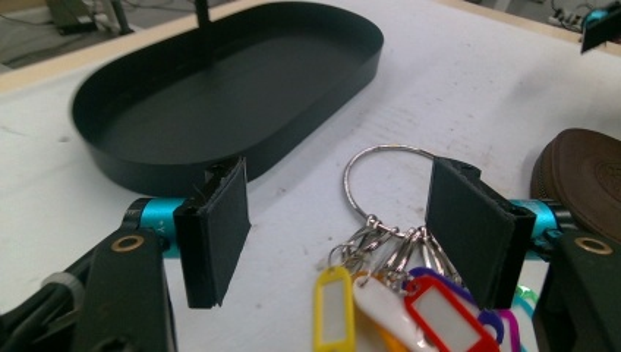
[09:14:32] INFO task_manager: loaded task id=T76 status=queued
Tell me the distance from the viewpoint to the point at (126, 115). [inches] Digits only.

9.7

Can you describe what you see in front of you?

My open black gripper fingers are over a white tabletop with a dark oval tray, a metal ring of colourful key tags, and a round brown object at the right.

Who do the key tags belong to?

I can't tell from the photo.

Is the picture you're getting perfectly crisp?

No, it looks a little soft and grainy, though the main objects are clear.

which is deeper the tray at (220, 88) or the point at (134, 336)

tray at (220, 88)

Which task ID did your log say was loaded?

T76

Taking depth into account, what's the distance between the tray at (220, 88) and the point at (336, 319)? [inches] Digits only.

8.6

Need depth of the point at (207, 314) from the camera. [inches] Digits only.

5.9

